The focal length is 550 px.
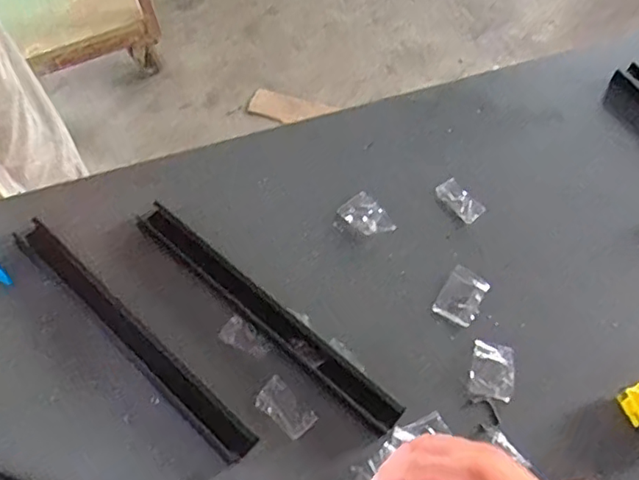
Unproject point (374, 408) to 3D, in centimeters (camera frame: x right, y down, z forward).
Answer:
(5.9, 17.9, 58.7)

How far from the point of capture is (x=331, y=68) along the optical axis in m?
1.98

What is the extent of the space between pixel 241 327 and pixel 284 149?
25.6cm

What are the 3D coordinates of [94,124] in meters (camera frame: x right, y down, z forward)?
(-0.720, -0.368, 1.765)

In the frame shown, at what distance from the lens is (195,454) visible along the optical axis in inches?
22.63

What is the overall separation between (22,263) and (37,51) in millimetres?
1148

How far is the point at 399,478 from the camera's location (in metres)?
0.37

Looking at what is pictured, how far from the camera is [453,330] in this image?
654 millimetres

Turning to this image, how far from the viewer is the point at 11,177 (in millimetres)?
1183

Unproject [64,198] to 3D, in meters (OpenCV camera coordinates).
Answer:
(-0.338, -0.055, 0.730)

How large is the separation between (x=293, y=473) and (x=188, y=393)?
0.462 feet

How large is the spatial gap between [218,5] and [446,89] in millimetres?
1569

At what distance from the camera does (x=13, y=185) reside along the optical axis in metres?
1.19

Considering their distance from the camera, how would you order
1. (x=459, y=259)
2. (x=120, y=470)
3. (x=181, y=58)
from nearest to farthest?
(x=120, y=470) → (x=459, y=259) → (x=181, y=58)

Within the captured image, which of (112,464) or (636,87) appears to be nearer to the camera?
(112,464)

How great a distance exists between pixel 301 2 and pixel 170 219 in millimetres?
1633

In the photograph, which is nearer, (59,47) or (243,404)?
(243,404)

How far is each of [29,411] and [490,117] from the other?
708 mm

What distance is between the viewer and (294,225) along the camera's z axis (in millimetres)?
734

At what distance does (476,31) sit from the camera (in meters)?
2.34

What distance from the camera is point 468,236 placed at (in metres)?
0.73

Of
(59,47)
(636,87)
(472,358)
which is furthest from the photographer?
(59,47)
